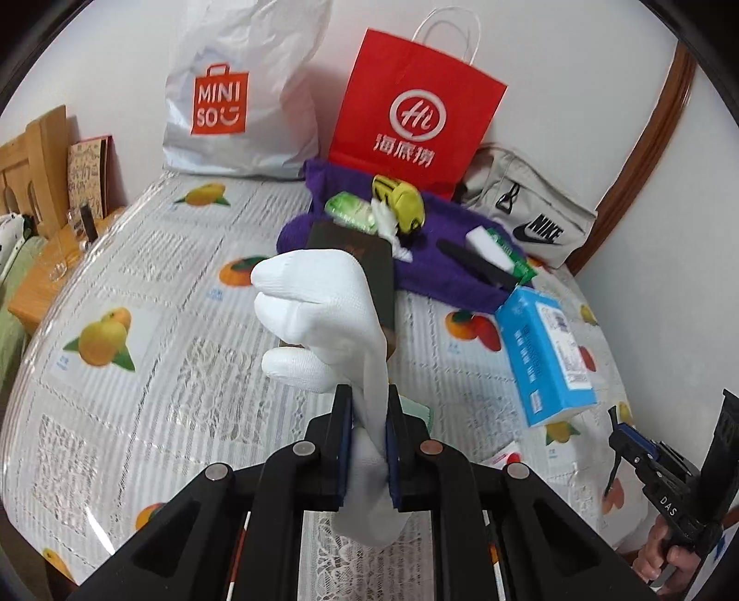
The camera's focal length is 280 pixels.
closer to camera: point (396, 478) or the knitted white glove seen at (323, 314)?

point (396, 478)

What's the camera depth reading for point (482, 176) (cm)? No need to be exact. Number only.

44

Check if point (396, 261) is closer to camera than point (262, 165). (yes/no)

Yes.

